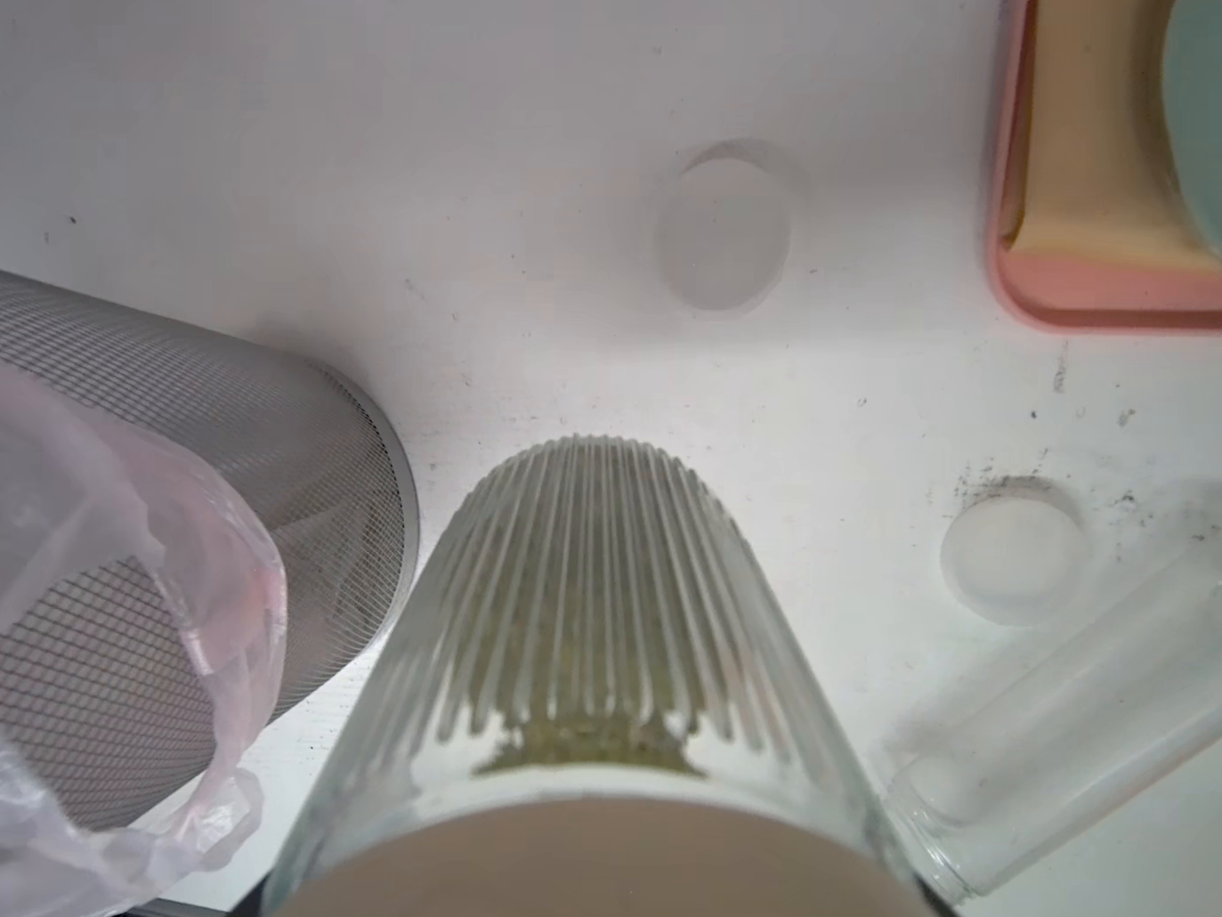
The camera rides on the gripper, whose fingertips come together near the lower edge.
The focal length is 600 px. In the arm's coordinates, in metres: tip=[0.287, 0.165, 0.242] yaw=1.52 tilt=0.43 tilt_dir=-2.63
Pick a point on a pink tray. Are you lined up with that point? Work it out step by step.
Pink tray: pixel (1065, 295)
Where the gripper would land: (691, 580)
Error right in the image: about 0.160 m
Error up in the image: about 0.127 m
Image right, in the arm's axes = (cos(yaw), sin(yaw)) = (cos(1.52), sin(1.52)) = (0.051, 0.999)
Image up, in the arm's axes = (-sin(yaw), cos(yaw)) = (-0.999, 0.051)
Move = error right * image right + error up * image up = 0.160 * (0.051, 0.999) + 0.127 * (-0.999, 0.051) = (-0.119, 0.166) m
Target = tip + move = (0.287, 0.165) + (-0.119, 0.166) = (0.168, 0.331) m
Length of the move = sqrt((-0.119)^2 + 0.166^2) = 0.204 m
Lined up (within 0.02 m)? 0.204 >= 0.02, so no
